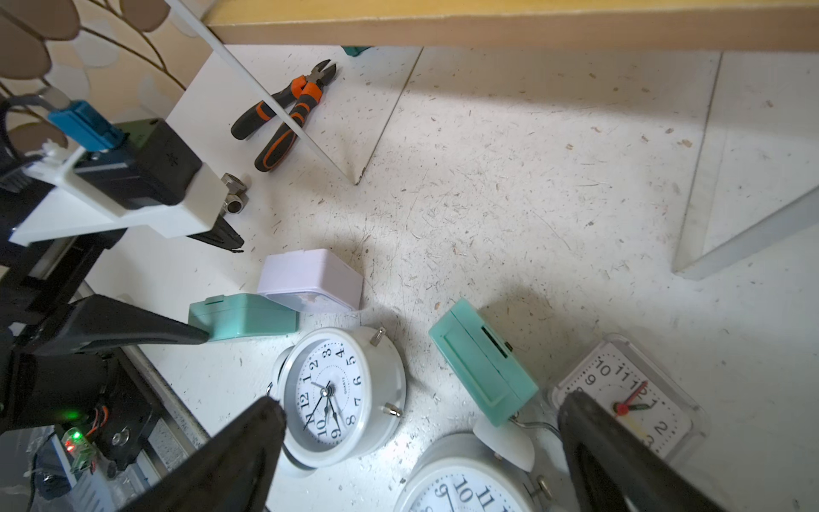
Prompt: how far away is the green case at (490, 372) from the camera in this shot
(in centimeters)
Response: Relative to the camera, the green case at (490, 372) sits at a depth of 16.0 cm.

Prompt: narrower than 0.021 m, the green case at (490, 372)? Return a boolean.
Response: False

